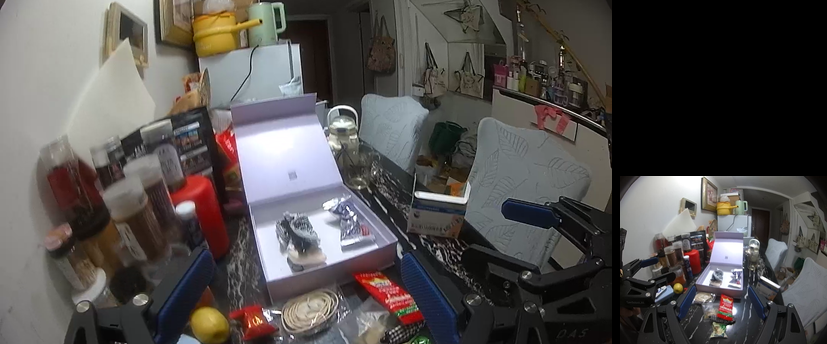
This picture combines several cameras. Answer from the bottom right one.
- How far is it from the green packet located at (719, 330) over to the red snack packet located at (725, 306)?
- ~0.100 m
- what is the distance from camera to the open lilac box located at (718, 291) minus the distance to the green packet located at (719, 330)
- ~0.147 m
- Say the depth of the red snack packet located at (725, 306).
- ~0.274 m
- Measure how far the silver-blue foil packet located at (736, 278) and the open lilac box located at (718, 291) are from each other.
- ~0.124 m
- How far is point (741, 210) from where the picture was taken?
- ~0.944 m
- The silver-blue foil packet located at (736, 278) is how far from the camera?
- ~0.420 m
